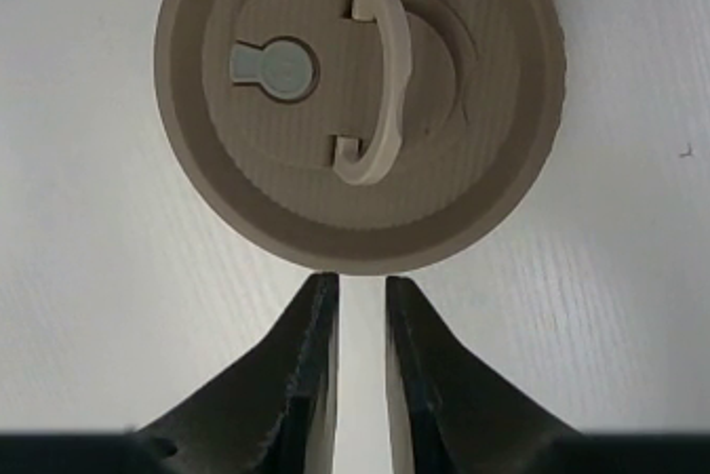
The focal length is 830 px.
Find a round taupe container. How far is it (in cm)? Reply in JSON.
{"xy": [363, 62], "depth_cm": 22.5}
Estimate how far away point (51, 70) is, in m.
0.306
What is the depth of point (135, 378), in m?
0.338
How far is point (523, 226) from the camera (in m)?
0.297
